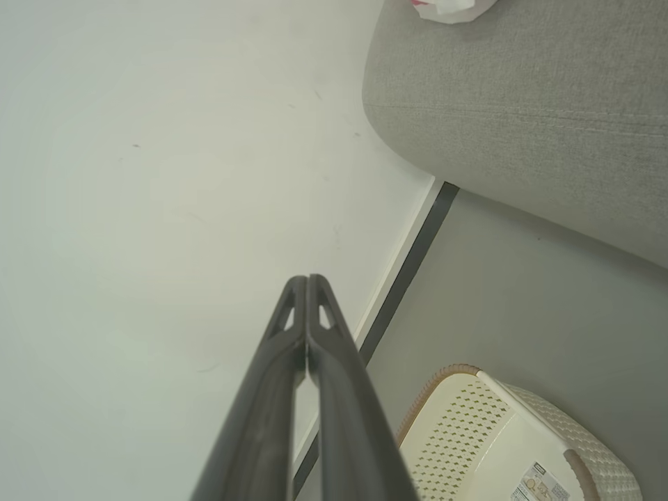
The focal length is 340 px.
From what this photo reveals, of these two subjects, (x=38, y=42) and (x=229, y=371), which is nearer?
(x=38, y=42)

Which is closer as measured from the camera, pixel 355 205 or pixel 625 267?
pixel 625 267

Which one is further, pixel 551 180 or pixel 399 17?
pixel 399 17

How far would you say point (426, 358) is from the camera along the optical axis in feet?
2.237

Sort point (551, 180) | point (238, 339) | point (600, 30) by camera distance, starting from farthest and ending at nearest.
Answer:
point (238, 339)
point (551, 180)
point (600, 30)

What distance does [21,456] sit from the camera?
2.209 ft

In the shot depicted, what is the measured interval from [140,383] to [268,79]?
0.655m

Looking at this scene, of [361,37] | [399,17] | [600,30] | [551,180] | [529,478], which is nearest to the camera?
[600,30]

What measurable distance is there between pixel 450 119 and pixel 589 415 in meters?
0.404

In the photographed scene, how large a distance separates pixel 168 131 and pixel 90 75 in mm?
129

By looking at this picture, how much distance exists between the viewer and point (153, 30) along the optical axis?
51.1 centimetres

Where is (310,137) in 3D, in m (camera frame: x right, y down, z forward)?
(-0.042, -0.202, 0.628)

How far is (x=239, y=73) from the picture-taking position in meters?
0.563

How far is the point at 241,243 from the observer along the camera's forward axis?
2.155ft

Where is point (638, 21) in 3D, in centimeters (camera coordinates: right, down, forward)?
(14.5, -10.9, 16.7)

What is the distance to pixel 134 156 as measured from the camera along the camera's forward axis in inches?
21.98

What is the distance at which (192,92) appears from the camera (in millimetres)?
553

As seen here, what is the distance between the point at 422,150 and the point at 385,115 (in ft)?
0.225

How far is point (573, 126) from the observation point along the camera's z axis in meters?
0.210

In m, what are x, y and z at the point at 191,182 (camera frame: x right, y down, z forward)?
(-0.250, -0.118, 0.597)

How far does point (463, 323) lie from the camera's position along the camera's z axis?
631 mm

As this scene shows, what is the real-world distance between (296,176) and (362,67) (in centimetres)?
21.4

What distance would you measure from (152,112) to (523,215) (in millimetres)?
630
